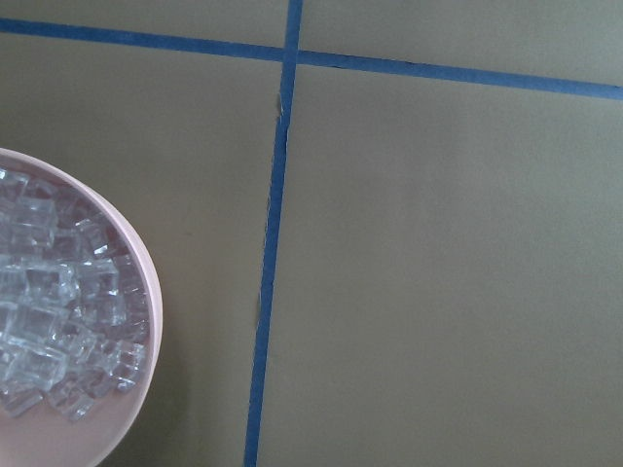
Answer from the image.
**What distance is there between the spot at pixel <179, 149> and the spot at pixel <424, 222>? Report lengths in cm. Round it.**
19

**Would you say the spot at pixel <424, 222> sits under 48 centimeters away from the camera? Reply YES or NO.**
YES

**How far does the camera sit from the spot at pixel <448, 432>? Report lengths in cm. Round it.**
35

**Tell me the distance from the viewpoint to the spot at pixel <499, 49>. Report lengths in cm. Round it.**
34

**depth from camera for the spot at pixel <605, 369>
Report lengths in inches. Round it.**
14

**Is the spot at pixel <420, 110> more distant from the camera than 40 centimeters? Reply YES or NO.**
NO

